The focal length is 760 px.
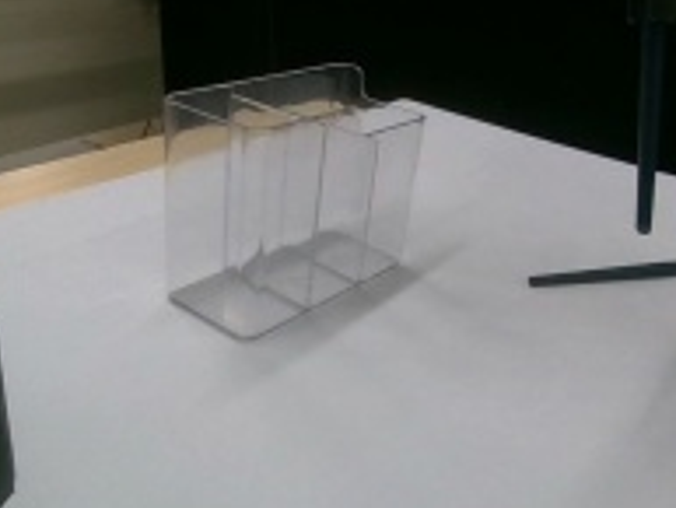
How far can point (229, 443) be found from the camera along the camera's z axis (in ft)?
0.93

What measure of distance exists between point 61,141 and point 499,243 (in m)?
1.56

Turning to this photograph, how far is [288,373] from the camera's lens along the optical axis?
0.33 metres

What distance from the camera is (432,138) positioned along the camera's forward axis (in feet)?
2.12

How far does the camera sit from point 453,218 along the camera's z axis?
49.8 centimetres

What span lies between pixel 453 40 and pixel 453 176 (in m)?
0.59

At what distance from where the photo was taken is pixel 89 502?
9.71 inches

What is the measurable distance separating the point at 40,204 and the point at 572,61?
2.352ft

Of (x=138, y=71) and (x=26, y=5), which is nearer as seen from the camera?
(x=26, y=5)

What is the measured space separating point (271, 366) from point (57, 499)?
111 mm

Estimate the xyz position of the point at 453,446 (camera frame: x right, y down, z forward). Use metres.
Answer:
(0.045, 0.075, 0.295)

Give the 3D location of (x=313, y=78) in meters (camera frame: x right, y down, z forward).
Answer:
(-0.013, -0.090, 0.399)

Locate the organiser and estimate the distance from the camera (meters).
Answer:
(295, 190), 0.328 meters

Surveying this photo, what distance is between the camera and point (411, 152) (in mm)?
394

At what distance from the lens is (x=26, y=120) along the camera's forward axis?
5.612 feet

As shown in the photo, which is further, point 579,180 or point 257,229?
point 579,180

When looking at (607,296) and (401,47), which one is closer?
(607,296)

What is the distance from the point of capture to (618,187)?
582mm
